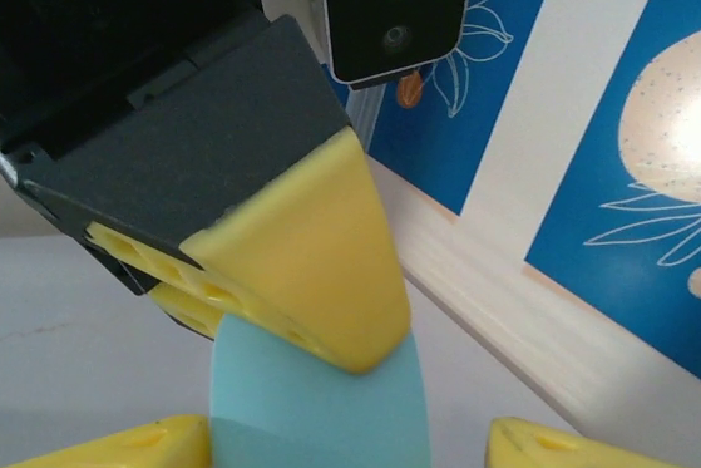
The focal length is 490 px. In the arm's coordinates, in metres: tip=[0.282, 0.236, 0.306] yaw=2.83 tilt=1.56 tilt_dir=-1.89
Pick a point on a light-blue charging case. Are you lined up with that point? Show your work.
Light-blue charging case: pixel (321, 448)
Spot straight below the gripper: (349, 439)
Gap right in the image ≈ -0.006 m
Gap up in the image ≈ -0.007 m
Image right, in the arm's axes = (cos(yaw), sin(yaw)) = (cos(2.83), sin(2.83)) = (-0.952, 0.307)
Image up, in the arm's axes = (-sin(yaw), cos(yaw)) = (-0.307, -0.952)
Move = gap right × image right + gap up × image up = -0.006 × (-0.952, 0.307) + (-0.007) × (-0.307, -0.952) = (0.008, 0.005) m
New position = tip + move = (0.282, 0.236) + (0.008, 0.005) = (0.290, 0.241) m
Distance to move = √(0.008² + 0.005²) = 0.009 m
Lined up (within 0.02 m)? 0.009 < 0.02, so yes
